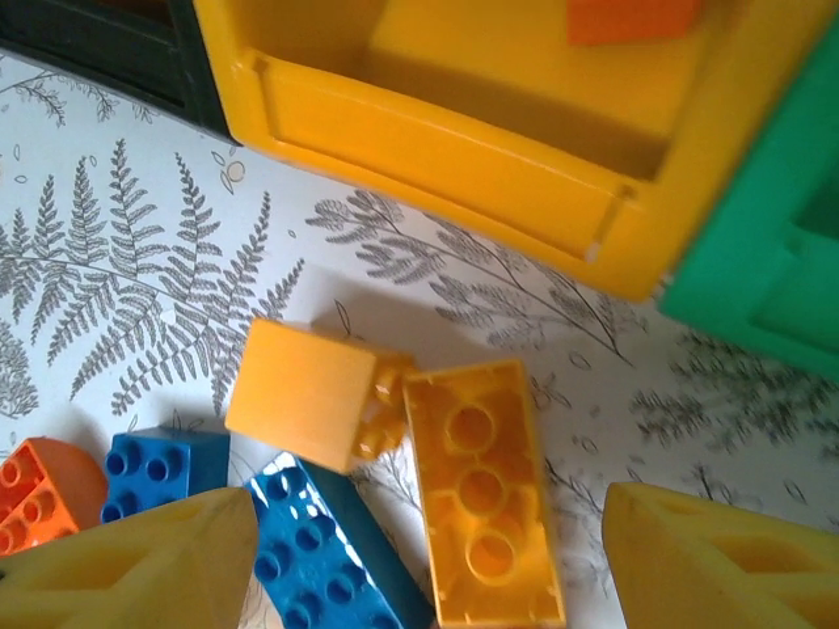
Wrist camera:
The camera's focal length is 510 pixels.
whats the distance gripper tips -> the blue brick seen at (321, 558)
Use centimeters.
6.5cm.
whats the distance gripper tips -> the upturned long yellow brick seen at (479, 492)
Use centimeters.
4.1cm.
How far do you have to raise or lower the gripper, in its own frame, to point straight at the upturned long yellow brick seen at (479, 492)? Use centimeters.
Down by 2.5cm.
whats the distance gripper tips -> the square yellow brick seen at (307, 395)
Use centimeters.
5.3cm.
